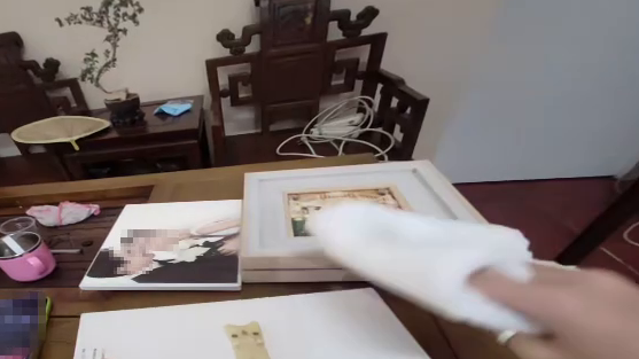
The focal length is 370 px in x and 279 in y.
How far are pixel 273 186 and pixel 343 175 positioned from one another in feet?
0.381

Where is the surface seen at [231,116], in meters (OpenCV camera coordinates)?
(-0.334, -0.327, 1.561)

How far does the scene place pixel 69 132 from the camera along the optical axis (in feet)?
3.510

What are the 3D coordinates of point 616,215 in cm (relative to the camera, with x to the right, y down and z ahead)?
(46.6, 10.3, 83.9)

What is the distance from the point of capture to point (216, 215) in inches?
22.00

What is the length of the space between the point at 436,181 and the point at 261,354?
1.299 ft

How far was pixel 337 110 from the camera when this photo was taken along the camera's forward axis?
1550 mm

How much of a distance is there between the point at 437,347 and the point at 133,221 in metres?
0.440

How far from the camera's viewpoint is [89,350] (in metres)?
0.246

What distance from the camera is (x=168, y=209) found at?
22.62 inches

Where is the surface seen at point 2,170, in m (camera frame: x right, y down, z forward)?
(-1.366, -0.137, 1.408)

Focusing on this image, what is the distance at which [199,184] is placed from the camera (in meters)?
0.716

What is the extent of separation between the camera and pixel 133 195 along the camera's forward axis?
66.7 cm

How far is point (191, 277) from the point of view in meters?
0.407

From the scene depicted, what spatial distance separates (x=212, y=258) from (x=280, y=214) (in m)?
0.115

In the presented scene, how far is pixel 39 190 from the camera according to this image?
0.696 meters
